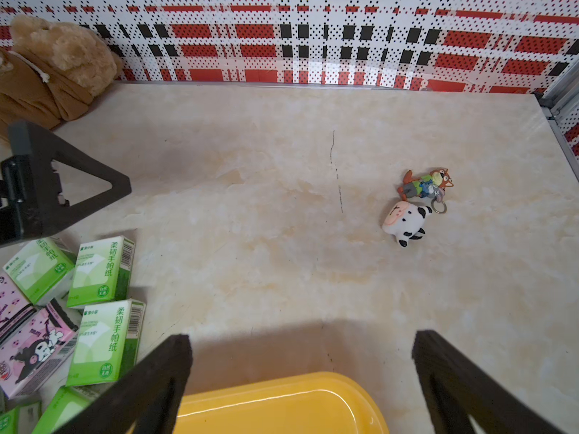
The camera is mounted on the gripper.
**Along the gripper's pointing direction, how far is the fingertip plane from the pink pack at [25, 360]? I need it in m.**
Around 0.101 metres.

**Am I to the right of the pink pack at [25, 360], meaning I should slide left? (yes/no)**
Yes.

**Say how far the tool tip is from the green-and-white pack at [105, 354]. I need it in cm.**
Around 28.2 centimetres.

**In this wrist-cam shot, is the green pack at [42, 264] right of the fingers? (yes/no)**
No.

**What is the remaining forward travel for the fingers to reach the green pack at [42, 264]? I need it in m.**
Around 0.184 metres.

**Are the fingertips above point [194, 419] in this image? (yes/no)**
Yes.

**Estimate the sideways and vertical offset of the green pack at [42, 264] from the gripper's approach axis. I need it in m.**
Left 0.327 metres and down 0.103 metres.

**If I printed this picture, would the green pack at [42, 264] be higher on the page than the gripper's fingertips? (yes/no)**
Yes.

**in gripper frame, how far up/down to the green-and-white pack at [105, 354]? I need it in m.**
Down 0.156 metres.

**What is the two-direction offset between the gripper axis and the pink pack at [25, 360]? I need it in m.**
Left 0.291 metres and down 0.157 metres.

